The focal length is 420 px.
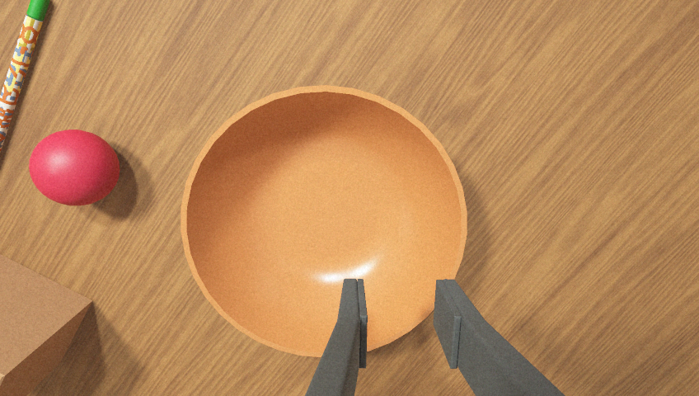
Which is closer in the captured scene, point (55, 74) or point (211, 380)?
point (55, 74)

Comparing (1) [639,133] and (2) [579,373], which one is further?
(2) [579,373]

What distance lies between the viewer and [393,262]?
26.2 centimetres

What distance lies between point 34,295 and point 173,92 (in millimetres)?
151

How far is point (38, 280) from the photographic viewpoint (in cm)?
26.9

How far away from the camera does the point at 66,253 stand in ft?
0.892

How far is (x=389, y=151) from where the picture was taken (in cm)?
24.3

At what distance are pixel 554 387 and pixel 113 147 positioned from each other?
258 millimetres

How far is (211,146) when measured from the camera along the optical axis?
20.9cm

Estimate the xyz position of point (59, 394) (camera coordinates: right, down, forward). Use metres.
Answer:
(-0.205, 0.139, 0.299)

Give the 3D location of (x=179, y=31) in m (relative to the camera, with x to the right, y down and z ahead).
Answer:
(-0.097, -0.094, 0.239)

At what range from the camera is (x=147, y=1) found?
0.235 m

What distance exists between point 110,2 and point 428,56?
181mm

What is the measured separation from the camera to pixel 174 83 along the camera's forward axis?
0.808 ft

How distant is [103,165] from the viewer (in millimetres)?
229

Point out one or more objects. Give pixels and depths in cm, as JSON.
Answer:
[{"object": "bowl", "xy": [321, 216], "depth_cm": 26.4}, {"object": "ball", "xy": [74, 167], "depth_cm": 21.8}, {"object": "pen", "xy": [21, 63], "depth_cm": 23.5}]

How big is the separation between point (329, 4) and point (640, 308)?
0.285 m

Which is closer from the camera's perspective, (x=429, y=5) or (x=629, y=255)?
(x=429, y=5)
